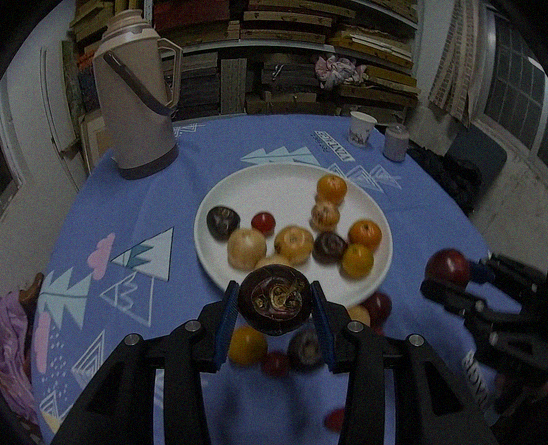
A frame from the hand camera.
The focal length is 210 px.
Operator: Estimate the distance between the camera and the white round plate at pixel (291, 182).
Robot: 34.7 centimetres
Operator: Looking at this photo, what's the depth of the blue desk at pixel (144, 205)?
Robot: 32.2 centimetres
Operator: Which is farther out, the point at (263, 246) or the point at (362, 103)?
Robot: The point at (362, 103)
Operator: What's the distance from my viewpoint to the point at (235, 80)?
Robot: 106.5 centimetres
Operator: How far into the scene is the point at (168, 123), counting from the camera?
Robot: 37.1 centimetres
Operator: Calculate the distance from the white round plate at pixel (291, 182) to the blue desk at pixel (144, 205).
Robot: 26.5 centimetres
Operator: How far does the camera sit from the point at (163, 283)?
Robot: 23.0 centimetres
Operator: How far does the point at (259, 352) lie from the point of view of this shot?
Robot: 16.4 centimetres
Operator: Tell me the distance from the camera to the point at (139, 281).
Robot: 22.7 centimetres
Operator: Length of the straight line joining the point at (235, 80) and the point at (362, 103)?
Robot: 87.7 centimetres
